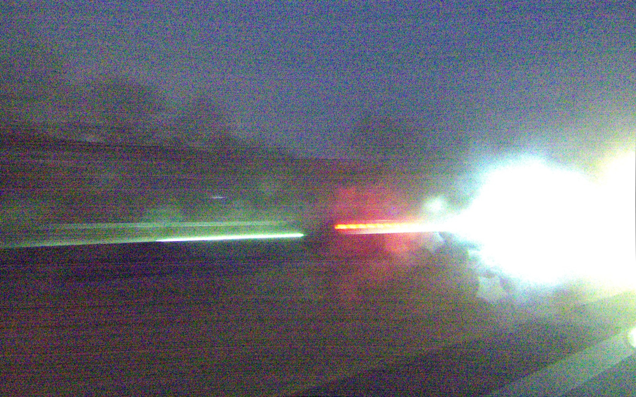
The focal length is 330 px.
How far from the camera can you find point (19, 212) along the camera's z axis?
21863mm

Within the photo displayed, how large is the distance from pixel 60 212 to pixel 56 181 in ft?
15.0

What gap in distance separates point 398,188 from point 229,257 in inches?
1618

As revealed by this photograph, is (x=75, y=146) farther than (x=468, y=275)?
Yes

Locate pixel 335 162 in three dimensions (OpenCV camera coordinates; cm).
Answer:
(181, -459, 4068)

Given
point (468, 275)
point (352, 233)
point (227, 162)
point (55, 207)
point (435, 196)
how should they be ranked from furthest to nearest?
1. point (435, 196)
2. point (227, 162)
3. point (55, 207)
4. point (352, 233)
5. point (468, 275)

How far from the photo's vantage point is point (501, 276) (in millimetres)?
4306

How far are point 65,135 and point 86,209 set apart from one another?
5646mm

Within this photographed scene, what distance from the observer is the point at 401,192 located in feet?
143

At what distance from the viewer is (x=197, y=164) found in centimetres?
3048

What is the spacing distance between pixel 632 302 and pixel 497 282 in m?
2.42

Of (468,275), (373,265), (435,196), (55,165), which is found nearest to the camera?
(373,265)

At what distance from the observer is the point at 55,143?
27662 millimetres

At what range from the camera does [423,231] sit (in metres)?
6.46

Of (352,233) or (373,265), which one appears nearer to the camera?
(373,265)

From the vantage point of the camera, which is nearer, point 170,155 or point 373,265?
point 373,265

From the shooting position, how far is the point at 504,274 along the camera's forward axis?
14.2 ft

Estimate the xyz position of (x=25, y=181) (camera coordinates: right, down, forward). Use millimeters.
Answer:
(-22543, -1435, 24882)

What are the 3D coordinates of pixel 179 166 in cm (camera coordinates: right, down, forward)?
(-1395, -326, 3233)

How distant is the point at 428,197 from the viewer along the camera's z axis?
147ft

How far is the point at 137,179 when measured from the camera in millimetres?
29667

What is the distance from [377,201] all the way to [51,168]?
106ft

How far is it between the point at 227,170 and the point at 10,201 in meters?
17.0
